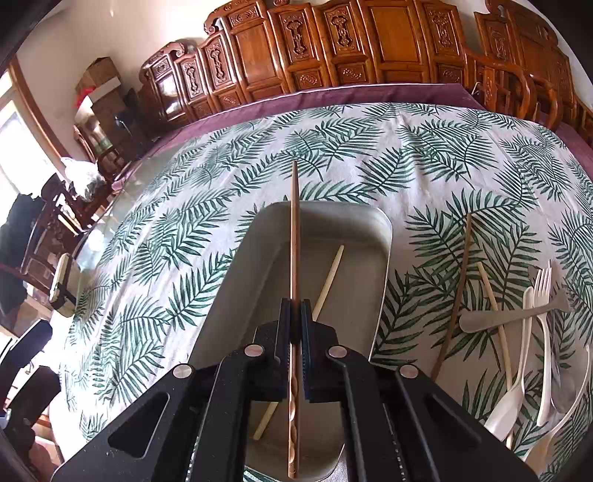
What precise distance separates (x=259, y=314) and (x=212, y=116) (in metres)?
1.315

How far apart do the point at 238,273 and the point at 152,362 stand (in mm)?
166

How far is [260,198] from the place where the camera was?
0.311 metres

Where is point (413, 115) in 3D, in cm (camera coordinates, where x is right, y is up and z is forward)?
(22.9, 26.1, 34.5)

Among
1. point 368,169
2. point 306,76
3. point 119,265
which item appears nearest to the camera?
point 368,169

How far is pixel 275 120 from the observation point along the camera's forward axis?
472 mm

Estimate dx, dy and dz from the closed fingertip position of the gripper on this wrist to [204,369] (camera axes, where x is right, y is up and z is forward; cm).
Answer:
(-3.5, -0.8, -5.6)

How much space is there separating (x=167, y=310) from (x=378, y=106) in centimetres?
52.4

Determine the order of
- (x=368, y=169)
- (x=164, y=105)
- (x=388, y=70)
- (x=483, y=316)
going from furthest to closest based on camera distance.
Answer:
1. (x=164, y=105)
2. (x=388, y=70)
3. (x=368, y=169)
4. (x=483, y=316)

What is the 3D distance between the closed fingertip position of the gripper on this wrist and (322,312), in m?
0.069

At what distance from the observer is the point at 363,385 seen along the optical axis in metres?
0.062

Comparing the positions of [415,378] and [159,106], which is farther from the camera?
[159,106]

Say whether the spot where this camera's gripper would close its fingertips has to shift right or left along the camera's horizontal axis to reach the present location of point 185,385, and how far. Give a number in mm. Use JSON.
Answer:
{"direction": "left", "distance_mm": 37}

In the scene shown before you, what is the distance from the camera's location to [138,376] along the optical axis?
200mm

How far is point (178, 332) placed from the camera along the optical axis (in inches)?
8.80

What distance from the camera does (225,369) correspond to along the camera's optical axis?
69 millimetres

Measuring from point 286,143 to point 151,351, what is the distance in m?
0.394

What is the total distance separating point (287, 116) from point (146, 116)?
157.9 centimetres

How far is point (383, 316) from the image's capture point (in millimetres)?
176

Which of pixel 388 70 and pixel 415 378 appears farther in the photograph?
pixel 388 70

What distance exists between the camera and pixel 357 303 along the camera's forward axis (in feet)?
0.615

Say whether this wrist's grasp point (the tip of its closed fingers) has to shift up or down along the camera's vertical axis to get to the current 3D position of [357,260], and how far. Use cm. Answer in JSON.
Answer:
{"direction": "up", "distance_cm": 2.7}

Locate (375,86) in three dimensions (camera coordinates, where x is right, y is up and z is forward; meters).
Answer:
(0.346, 0.709, 0.756)

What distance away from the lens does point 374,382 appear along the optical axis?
0.063 m

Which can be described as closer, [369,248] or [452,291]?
[452,291]

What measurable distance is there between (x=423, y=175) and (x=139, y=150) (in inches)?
67.70

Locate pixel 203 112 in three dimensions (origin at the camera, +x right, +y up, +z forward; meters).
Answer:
(-0.583, 0.874, 1.175)
